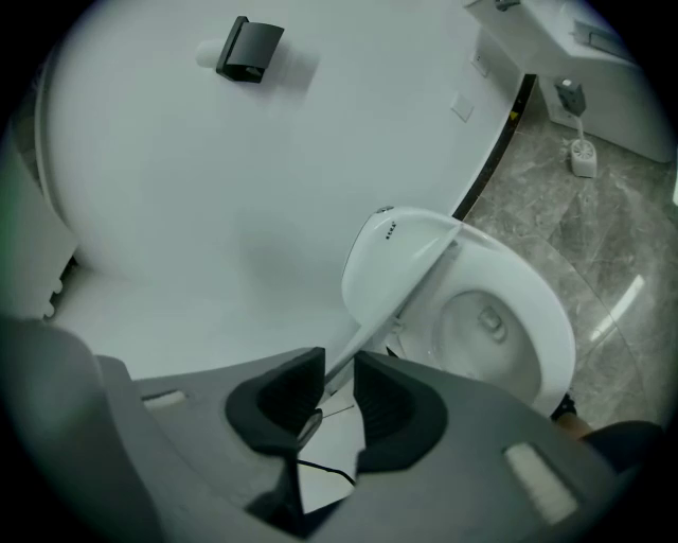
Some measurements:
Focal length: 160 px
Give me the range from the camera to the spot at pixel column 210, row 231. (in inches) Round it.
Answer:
22
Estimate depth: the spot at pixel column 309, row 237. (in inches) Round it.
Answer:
26
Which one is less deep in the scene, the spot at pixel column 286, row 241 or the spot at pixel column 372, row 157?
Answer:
spot at pixel column 372, row 157
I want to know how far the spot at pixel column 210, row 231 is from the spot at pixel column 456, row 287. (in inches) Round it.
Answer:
35
